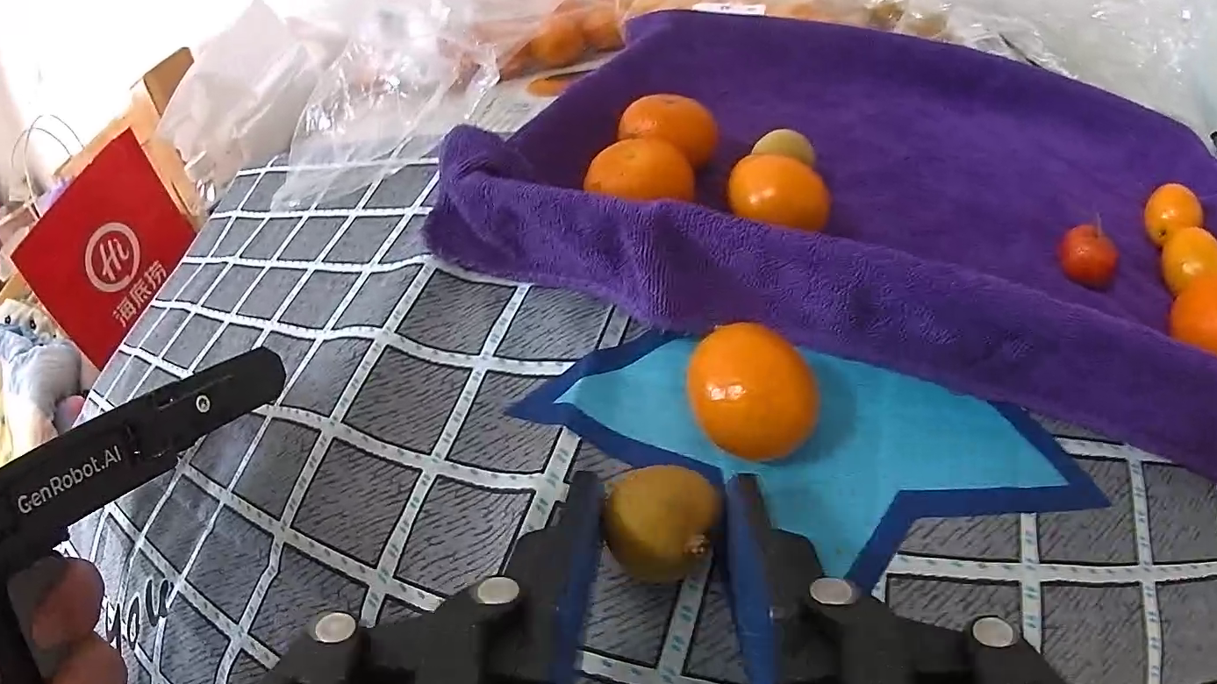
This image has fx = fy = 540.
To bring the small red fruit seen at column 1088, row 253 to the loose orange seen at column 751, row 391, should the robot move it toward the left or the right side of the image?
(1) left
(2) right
1
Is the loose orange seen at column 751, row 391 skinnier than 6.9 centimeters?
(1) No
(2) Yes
2
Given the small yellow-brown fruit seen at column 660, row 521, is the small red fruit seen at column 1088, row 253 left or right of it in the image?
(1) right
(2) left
1
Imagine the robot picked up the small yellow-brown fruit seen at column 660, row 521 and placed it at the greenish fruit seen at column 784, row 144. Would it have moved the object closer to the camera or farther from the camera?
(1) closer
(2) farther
2
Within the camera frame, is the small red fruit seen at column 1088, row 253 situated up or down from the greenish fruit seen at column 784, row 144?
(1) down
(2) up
1
